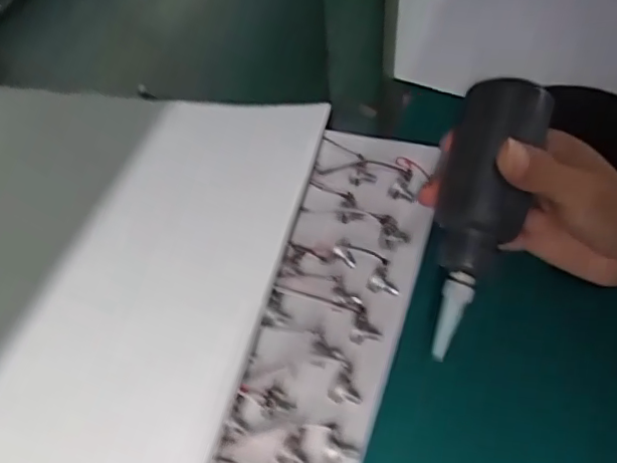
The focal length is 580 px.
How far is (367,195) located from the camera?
0.443 metres

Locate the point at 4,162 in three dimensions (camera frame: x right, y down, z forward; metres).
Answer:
(-0.299, -0.068, 0.571)

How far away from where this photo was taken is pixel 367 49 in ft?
1.590

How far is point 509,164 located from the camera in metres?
0.284

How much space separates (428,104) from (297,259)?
19.2cm

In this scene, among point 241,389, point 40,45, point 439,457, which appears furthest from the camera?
point 40,45

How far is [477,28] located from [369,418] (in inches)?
25.70

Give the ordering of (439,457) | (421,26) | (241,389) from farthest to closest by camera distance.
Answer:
(421,26) → (439,457) → (241,389)

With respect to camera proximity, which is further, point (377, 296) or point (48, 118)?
point (48, 118)

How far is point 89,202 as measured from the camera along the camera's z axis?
593mm

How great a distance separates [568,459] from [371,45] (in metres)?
0.338

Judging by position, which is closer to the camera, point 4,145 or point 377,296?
point 377,296

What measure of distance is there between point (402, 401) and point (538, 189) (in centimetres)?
18.0

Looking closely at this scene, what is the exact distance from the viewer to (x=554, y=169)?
29.2 centimetres

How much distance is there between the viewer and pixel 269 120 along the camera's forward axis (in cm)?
49.1

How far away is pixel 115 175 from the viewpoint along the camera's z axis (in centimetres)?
57.5

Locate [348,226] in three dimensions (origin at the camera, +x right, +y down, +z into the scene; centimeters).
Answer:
(2.9, -0.4, 42.9)

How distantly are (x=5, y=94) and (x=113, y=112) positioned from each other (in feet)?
0.348

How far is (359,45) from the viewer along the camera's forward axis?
0.482 metres

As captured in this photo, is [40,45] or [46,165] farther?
[40,45]

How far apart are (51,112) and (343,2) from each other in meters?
0.294

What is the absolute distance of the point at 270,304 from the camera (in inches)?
15.61

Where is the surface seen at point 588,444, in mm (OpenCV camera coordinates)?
(182, 139, 380)
